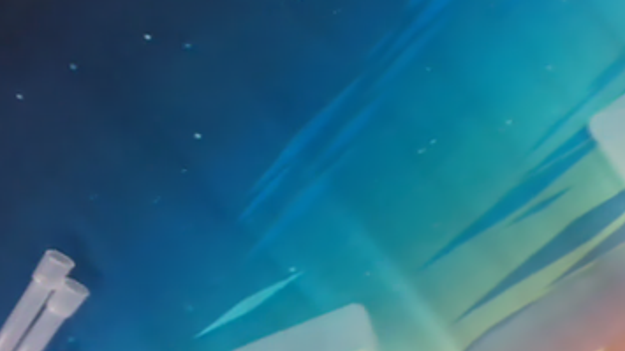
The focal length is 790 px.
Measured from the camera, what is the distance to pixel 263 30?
43.0cm

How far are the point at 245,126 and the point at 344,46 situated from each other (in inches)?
2.68

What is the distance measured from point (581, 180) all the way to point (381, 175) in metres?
0.108

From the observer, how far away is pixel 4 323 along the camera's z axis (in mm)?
440

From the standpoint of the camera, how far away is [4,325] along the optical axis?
0.440 metres

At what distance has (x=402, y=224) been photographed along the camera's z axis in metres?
0.430

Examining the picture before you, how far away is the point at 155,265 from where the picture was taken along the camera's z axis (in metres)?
0.436

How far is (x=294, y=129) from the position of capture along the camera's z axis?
431mm

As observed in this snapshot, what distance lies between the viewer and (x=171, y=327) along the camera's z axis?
43.7 cm

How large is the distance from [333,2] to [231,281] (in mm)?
160

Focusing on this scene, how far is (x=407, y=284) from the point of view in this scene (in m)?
0.431

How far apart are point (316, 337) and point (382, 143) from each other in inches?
4.41

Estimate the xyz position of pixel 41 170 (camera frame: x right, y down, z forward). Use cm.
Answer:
(-14.6, -0.3, 43.7)

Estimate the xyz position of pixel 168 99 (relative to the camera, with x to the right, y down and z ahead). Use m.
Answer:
(-0.078, -0.041, 0.433)

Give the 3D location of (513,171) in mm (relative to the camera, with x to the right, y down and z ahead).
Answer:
(109, -2, 427)

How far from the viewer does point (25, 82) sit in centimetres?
43.6

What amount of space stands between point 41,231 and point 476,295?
0.784 feet
